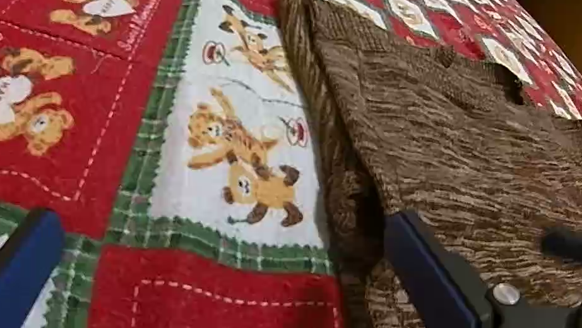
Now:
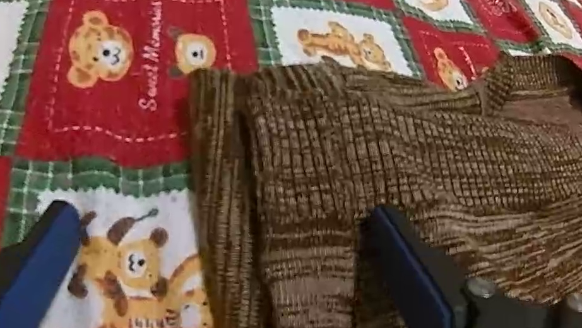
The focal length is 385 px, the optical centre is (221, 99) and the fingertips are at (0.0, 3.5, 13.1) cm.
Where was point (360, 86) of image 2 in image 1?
[365, 20]
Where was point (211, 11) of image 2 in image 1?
out of view
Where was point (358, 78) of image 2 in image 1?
[363, 18]
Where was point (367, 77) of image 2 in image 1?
[366, 20]
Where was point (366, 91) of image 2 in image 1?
[368, 23]
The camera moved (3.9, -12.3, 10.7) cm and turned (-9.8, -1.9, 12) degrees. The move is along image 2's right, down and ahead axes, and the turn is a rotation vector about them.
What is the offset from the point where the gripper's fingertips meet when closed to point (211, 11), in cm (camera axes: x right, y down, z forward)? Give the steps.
In image 1: out of view, so can't triangulate
Depth: about 17.6 cm
Right of the camera = (x - centre x) * depth / focal length = (211 - 221) * 17.6 / 385 = -0.5 cm
Down from the camera = (y - centre y) * depth / focal length = (11 - 99) * 17.6 / 385 = -4.0 cm
Offset = (right, down, depth) - fingertips = (-0.5, -4.0, 17.6) - (0.0, 3.5, 13.1) = (-0.5, -7.5, 4.5) cm
Is that point where the fingertips would close? no
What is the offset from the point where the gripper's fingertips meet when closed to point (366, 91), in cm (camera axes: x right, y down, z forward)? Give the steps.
In image 1: (368, 23)
Lens distortion: too large to triangulate
Depth: about 14.4 cm
Right of the camera: about 5.7 cm
Down from the camera: about -0.3 cm
Offset = (right, down, depth) - fingertips = (5.7, -0.3, 14.4) - (0.0, 3.5, 13.1) = (5.7, -3.8, 1.3) cm
Is that point where the fingertips would close? no
